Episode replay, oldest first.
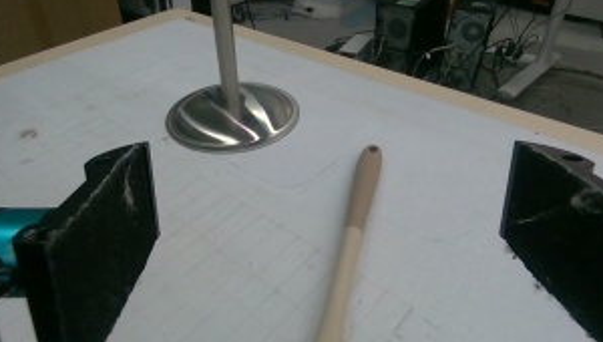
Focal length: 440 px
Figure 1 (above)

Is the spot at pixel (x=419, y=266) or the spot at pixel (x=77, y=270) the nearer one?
The spot at pixel (x=77, y=270)
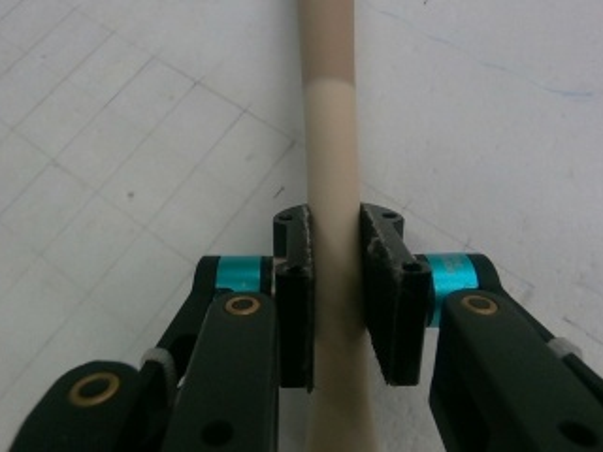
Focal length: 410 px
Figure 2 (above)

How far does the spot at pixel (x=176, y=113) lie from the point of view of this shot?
Roughly 12.9 centimetres
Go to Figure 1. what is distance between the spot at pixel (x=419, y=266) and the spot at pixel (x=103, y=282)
Roughly 27.7 centimetres
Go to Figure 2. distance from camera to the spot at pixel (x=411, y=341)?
Roughly 7.5 centimetres
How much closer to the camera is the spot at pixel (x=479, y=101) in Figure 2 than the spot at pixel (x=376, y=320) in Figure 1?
15.6 centimetres
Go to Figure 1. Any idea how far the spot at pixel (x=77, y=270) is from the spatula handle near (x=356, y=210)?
Roughly 28.8 centimetres
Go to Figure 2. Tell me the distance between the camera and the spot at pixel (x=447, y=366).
Roughly 6.9 centimetres
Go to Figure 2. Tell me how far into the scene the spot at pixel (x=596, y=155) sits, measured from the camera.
Roughly 12.3 centimetres
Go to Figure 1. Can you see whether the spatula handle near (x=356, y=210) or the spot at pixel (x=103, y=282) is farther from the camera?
The spatula handle near (x=356, y=210)
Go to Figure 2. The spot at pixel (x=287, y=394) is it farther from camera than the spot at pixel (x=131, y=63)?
Nope
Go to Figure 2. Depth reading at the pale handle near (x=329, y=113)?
Roughly 9.4 centimetres
